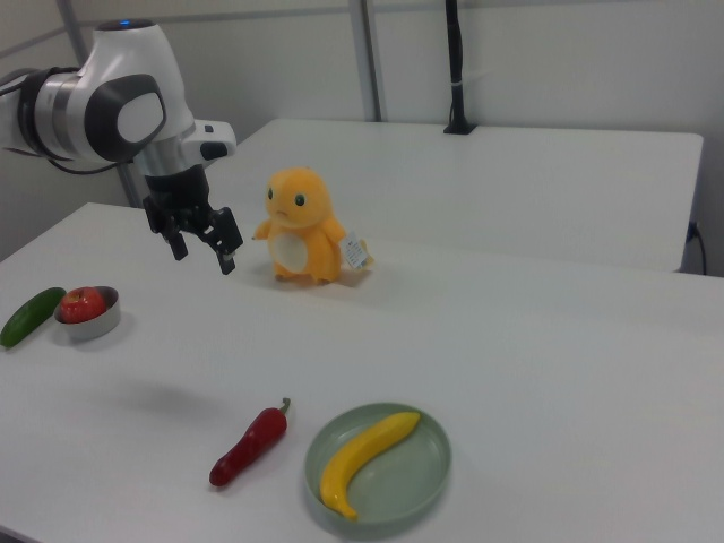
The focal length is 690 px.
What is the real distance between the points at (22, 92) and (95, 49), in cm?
9.3
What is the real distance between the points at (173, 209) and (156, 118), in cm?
15.1
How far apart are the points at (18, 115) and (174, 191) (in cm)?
19.9
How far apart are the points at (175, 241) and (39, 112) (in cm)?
29.5
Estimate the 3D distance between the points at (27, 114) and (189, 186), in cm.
20.6
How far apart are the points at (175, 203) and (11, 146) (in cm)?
20.1
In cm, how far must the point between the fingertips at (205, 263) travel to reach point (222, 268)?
4.9
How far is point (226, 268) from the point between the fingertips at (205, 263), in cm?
5.2
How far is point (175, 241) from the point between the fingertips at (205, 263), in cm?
5.3
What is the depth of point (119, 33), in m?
0.762
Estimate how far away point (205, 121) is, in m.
0.900
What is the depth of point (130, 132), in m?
0.754
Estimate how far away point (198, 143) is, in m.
0.858
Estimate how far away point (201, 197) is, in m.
0.910
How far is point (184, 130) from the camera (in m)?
0.849
